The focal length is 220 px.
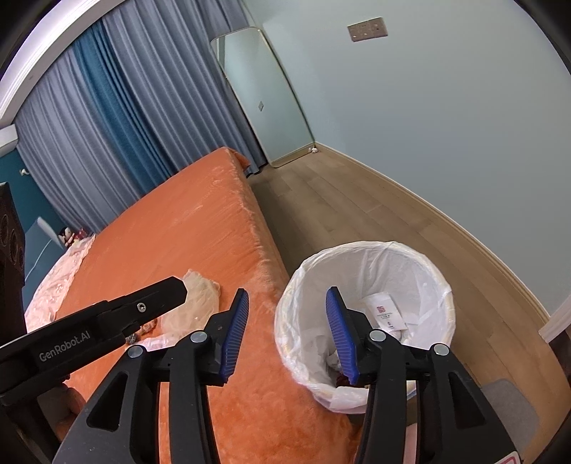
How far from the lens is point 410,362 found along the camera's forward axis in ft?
0.227

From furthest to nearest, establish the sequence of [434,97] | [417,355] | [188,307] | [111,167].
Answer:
1. [111,167]
2. [434,97]
3. [188,307]
4. [417,355]

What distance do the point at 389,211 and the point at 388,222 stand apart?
0.082 meters

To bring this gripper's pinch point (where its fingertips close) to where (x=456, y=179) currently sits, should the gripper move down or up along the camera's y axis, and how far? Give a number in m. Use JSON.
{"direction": "up", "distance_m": 0.285}

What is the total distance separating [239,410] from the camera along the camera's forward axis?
24.3cm

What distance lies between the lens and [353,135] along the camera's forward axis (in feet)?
4.279

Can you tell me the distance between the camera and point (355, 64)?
0.829 m

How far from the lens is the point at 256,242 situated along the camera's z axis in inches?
21.58

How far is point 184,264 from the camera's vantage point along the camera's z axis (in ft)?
1.841

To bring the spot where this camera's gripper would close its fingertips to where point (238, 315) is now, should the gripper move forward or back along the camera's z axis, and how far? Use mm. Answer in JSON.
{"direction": "back", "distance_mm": 24}

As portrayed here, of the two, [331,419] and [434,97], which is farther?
[434,97]

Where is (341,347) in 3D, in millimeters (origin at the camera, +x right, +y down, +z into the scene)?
(24, 48, 89)

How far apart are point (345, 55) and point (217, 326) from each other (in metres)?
1.302

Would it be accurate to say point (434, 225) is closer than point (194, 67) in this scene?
Yes

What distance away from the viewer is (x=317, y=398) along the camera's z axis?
0.808ft

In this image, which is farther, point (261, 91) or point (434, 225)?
point (261, 91)

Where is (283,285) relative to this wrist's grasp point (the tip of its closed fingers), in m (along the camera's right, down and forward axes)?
(-0.008, 0.062, 0.350)

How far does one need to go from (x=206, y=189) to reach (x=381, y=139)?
94.5 centimetres

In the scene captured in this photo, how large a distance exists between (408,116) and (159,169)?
1.966 metres

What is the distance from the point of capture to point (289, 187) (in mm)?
1655

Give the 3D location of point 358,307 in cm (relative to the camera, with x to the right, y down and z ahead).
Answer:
(15.3, 14.3, 44.4)

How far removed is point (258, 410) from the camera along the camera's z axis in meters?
0.237

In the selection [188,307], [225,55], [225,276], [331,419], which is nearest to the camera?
[331,419]

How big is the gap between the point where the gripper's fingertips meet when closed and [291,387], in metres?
0.212

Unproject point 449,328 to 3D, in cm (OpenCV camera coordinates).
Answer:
(19.9, 10.8, 20.1)

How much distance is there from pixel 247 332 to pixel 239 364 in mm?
58

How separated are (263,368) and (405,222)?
1007 millimetres
